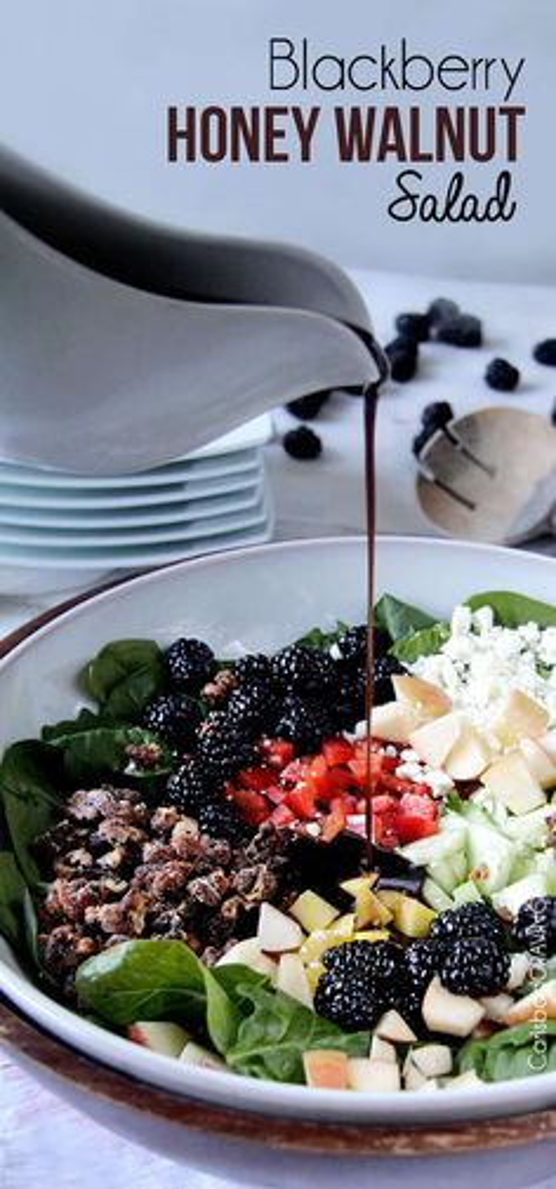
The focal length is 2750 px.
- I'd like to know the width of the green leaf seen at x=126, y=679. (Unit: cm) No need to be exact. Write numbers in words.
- Three centimetres
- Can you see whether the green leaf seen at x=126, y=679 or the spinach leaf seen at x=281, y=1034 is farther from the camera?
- The green leaf
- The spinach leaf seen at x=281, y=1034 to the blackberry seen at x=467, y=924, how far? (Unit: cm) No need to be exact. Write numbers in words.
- Seven centimetres
